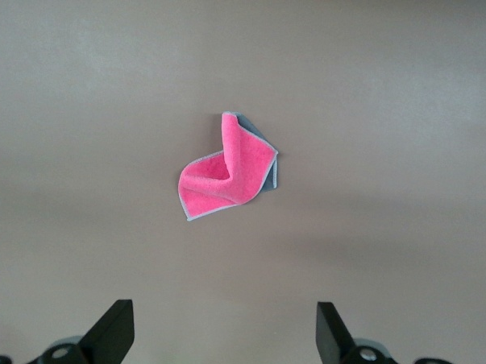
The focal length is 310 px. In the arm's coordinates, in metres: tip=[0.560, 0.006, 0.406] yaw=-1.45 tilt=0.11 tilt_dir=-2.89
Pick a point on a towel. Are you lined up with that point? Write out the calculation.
Towel: at (222, 180)
Spot straight below the gripper: (236, 181)
Offset right in the image ≈ -0.024 m
Offset up in the image ≈ -0.001 m
Image right, in the arm's axes = (cos(yaw), sin(yaw)) = (cos(-1.45), sin(-1.45)) = (0.121, -0.993)
Image up, in the arm's axes = (-sin(yaw), cos(yaw)) = (0.993, 0.121)
Move = offset right × image right + offset up × image up = -0.024 × (0.121, -0.993) + (-0.001) × (0.993, 0.121) = (-0.004, 0.024) m
Target = tip + move = (0.560, 0.006) + (-0.004, 0.024) = (0.556, 0.030) m
Distance to move = √((-0.004)² + 0.024²) = 0.024 m
Lined up (within 0.02 m)? 0.024 ≥ 0.02, so no
